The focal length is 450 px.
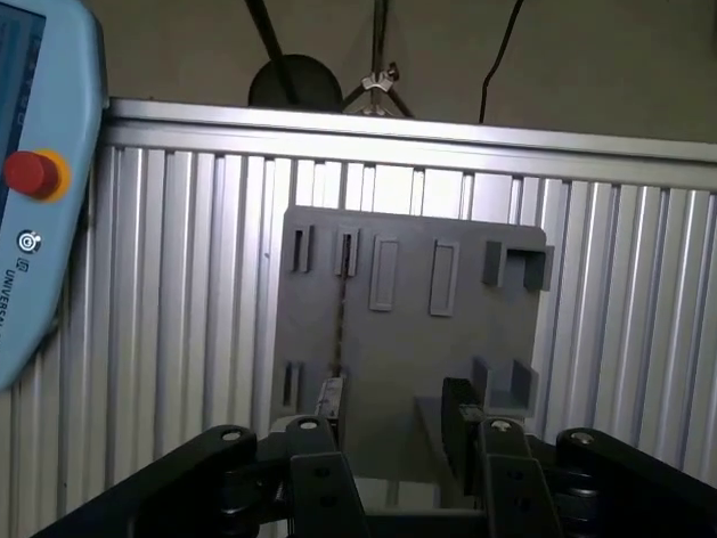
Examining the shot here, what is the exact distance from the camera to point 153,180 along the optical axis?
0.357 metres

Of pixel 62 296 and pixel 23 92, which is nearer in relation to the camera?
pixel 23 92

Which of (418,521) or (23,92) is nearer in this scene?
(418,521)

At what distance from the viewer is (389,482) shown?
1.223 feet

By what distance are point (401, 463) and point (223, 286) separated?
0.204 m

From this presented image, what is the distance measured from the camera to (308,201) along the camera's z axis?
35.8 centimetres

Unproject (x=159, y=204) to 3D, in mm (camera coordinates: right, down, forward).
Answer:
(-159, -51, 358)

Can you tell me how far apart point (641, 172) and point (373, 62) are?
51.0 centimetres

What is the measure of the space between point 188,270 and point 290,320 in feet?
0.304

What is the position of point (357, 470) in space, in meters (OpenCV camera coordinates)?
(-0.001, 0.165, 0.367)

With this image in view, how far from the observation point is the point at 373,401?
361 millimetres

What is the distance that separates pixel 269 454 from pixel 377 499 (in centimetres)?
31.0

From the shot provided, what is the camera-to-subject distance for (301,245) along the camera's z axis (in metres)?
0.336

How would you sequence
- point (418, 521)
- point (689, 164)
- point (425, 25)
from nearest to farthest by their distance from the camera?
point (418, 521)
point (689, 164)
point (425, 25)

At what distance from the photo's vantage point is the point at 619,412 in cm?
36.8

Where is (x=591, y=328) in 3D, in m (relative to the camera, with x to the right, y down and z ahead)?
(0.190, 0.049, 0.364)

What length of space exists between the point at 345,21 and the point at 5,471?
3.676 feet

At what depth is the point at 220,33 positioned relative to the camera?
1.127 meters

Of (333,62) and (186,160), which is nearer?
(186,160)

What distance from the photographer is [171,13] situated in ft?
3.689

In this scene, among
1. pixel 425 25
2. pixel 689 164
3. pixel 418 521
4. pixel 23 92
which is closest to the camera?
pixel 418 521

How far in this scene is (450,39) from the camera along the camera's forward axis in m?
1.118

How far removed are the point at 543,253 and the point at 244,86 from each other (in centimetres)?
102.0
